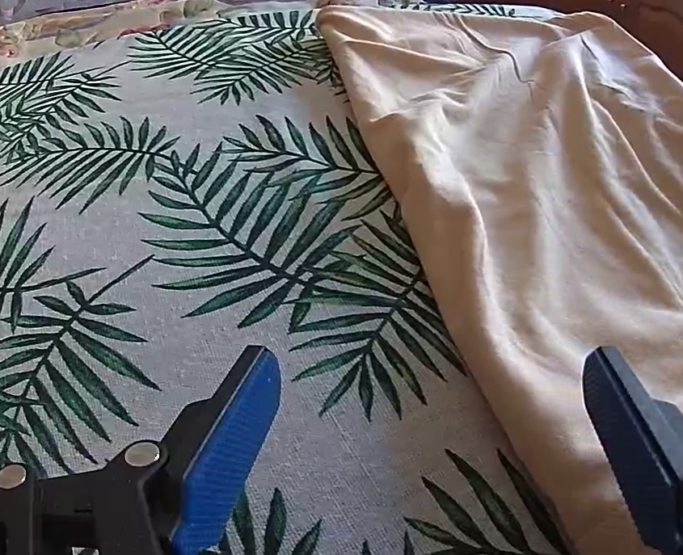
distance from the point at (x=101, y=381) to the point at (x=644, y=288) in cm?

20.6

What's the depth of the point at (x=516, y=508) in this frame in cm?

13.3

please estimate depth for the point at (x=420, y=106)
In cm, please.

26.1

depth of the point at (x=40, y=205)
In cm, please.

21.0

Is it the case that the point at (x=101, y=381) lies farther from the camera than the point at (x=191, y=221)? (Y/N)

N

If I'm looking through this camera, how far away is the point at (x=130, y=423) in cm?

14.8

How far from the camera would you say the point at (x=644, y=288) is in cm?

17.5

